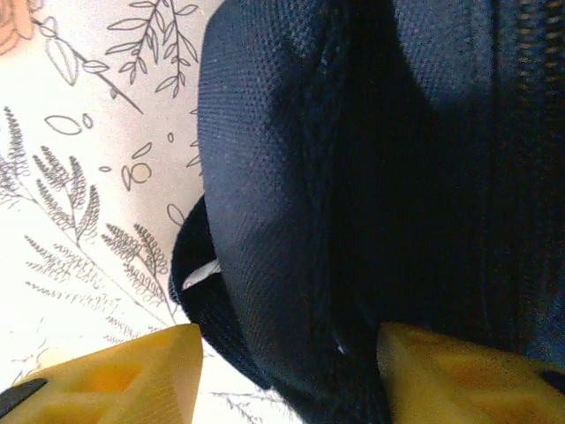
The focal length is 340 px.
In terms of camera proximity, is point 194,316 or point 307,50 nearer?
point 307,50

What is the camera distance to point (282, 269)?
0.074 m

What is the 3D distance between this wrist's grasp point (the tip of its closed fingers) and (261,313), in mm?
21

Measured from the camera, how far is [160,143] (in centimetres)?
10.3

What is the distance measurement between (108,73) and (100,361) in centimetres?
7.5

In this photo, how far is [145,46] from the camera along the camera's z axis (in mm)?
96

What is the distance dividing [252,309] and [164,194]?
1.94 inches

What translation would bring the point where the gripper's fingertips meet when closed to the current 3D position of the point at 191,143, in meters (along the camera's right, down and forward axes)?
(-0.031, -0.055, 0.012)

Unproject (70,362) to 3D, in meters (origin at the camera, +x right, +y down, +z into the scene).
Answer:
(-0.045, 0.031, 0.071)

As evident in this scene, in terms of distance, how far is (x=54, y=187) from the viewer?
0.098 meters

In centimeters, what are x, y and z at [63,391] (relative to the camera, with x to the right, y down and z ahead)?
(-4.0, 3.2, 6.1)

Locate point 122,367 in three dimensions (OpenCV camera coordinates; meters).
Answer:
(-0.034, 0.032, 0.072)

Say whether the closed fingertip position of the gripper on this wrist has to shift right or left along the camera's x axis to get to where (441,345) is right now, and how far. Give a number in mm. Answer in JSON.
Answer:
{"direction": "right", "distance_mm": 32}

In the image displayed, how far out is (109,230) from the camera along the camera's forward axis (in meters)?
0.105

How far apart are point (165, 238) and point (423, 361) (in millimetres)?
81

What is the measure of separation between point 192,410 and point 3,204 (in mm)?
77

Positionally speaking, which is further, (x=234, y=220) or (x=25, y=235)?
(x=25, y=235)

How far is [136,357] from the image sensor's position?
72 mm

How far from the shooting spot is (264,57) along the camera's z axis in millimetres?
69

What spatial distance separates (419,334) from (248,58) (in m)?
0.073

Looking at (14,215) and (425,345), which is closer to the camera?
(425,345)

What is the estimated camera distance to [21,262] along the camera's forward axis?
0.101 meters

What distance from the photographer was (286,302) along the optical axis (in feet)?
0.246

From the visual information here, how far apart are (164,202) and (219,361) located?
6.2cm

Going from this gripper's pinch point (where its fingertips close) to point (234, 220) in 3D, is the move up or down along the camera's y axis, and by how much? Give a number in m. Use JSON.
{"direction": "up", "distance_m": 0.033}
